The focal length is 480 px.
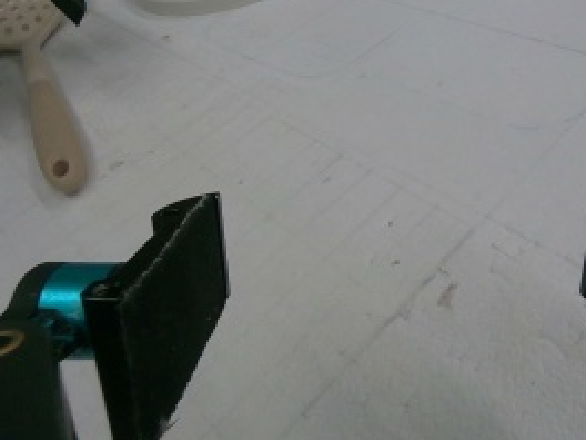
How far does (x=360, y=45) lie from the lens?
0.299 metres

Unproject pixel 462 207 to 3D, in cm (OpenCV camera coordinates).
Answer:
(7.1, -0.5, 19.5)

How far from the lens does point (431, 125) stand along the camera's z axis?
232 millimetres

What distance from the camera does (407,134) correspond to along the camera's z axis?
233 mm

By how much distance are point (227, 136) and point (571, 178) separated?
6.92 inches

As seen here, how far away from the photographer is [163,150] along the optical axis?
280 millimetres

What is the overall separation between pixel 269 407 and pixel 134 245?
10.8 cm

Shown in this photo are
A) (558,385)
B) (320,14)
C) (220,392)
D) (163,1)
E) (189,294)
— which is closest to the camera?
(189,294)

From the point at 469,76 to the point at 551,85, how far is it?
43 millimetres

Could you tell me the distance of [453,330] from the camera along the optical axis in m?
0.162

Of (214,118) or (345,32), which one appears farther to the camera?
(345,32)

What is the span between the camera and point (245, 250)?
8.41 inches

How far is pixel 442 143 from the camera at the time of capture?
0.730 feet

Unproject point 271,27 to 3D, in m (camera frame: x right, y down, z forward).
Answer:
(-0.014, -0.137, 0.344)

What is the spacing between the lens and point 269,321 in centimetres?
18.7

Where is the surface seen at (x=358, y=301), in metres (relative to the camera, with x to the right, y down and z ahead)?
(0.025, 0.030, 0.181)

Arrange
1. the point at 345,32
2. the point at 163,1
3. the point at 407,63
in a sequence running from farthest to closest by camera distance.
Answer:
the point at 163,1, the point at 345,32, the point at 407,63

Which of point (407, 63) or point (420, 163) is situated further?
point (407, 63)

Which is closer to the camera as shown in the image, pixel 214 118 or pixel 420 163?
pixel 420 163

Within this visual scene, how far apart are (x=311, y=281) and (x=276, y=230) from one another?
0.034 meters

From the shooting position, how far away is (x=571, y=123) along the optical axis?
8.18 inches

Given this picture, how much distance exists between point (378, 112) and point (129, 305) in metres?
0.205

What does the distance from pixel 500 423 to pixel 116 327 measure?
0.120 m
